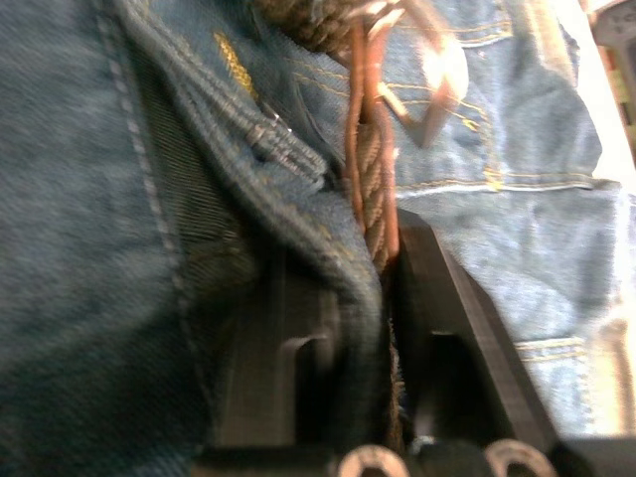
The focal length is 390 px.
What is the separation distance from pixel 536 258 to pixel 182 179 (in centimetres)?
19.3

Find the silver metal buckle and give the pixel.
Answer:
(422, 55)

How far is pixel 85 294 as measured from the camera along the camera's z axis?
6.9cm

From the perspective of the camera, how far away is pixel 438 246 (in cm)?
7.4

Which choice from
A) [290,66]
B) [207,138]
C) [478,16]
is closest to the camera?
[207,138]

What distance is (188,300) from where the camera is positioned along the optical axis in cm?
7.8

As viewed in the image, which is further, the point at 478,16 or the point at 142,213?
the point at 478,16

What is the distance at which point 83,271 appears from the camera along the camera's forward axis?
0.070 m

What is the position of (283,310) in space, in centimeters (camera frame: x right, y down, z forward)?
(-0.5, 1.2, 6.2)

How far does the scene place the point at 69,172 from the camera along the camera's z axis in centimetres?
7.3

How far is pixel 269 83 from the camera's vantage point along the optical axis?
0.096 metres

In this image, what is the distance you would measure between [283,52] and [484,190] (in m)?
0.120

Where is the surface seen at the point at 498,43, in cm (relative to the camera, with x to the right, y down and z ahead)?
(11.4, -12.2, 24.1)

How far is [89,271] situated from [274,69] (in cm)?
6.5

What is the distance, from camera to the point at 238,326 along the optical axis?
6.3 cm

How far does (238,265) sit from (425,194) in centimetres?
8.9

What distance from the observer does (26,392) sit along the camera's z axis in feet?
0.205

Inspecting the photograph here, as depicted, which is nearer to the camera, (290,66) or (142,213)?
(142,213)
